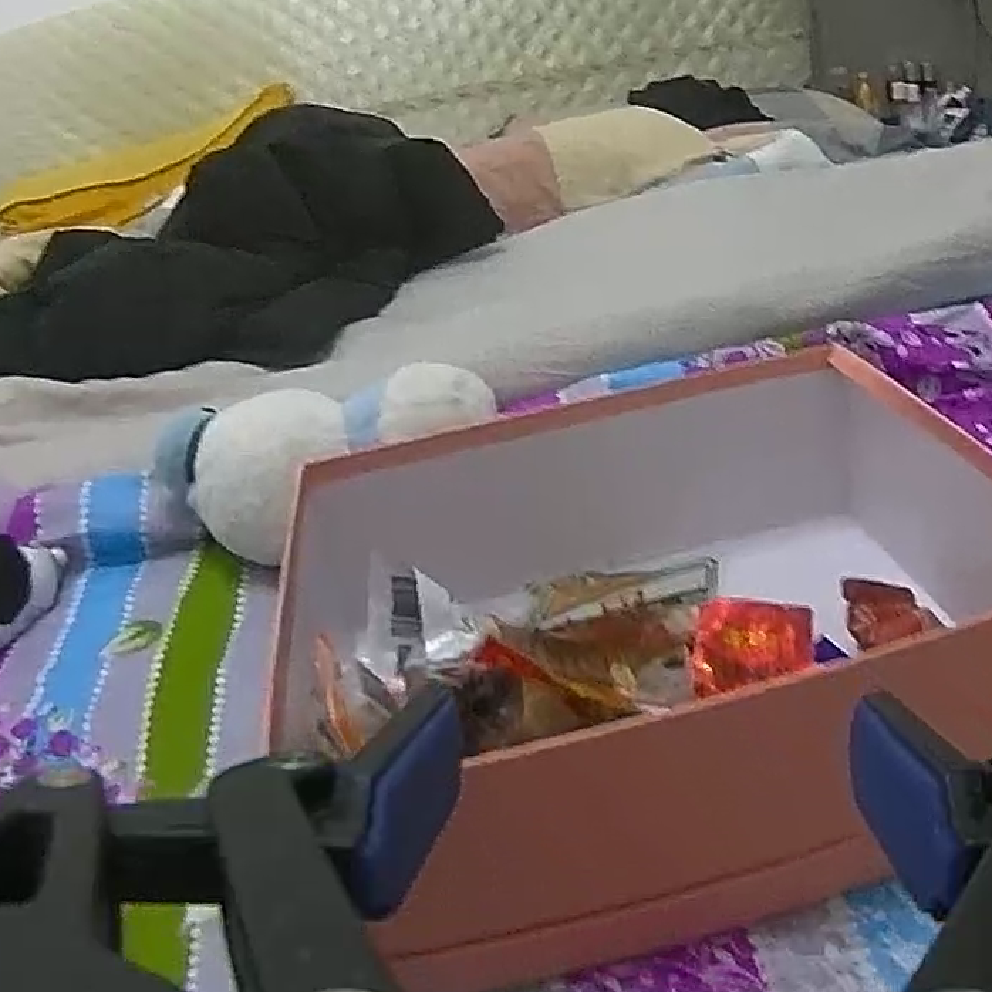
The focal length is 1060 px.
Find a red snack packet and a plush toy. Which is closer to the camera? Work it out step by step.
Red snack packet: pixel (745, 638), depth: about 47.2 cm
Plush toy: pixel (239, 459), depth: about 68.3 cm
Depths: 47.2 < 68.3
Closer to the camera: red snack packet
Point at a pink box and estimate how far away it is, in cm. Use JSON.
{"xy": [626, 837], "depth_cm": 35.7}
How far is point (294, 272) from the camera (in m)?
1.046
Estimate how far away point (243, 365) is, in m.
0.932
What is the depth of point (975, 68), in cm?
221.5
